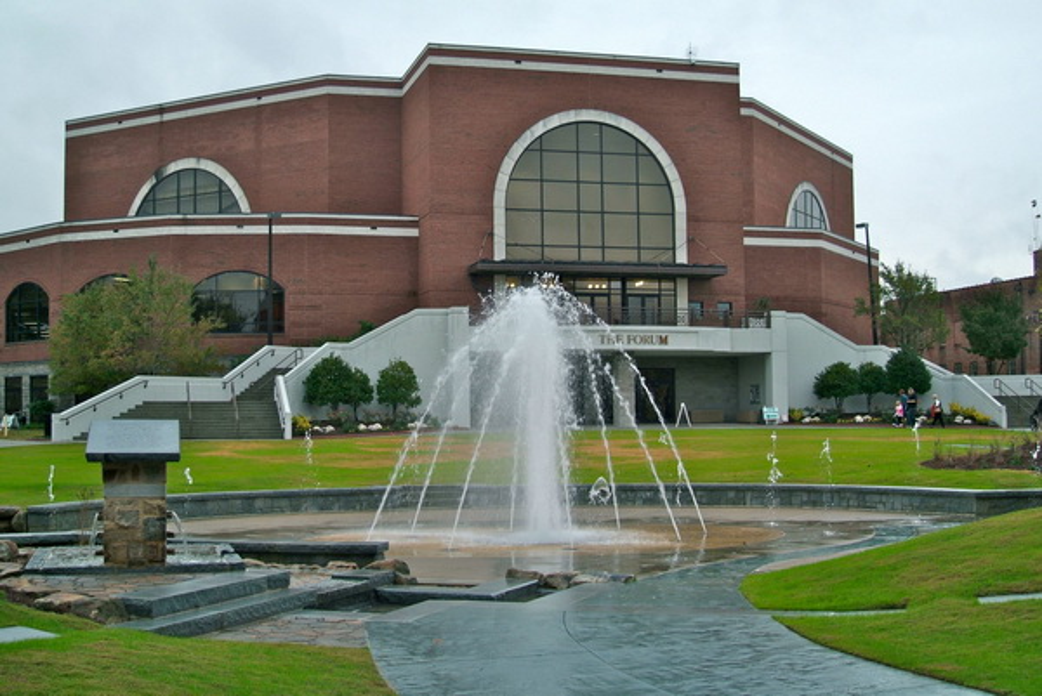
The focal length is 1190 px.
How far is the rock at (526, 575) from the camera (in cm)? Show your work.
Edge pixels: (505, 573), (542, 578)
Actual span ≈ 39.4 cm
Span in pixels = √((542 - 505)² + (578 - 573)²) = 37 px
Distance from the camera = focal length · actual span / span in pixels = 1190 · 39.4 / 37 = 1267.2 cm
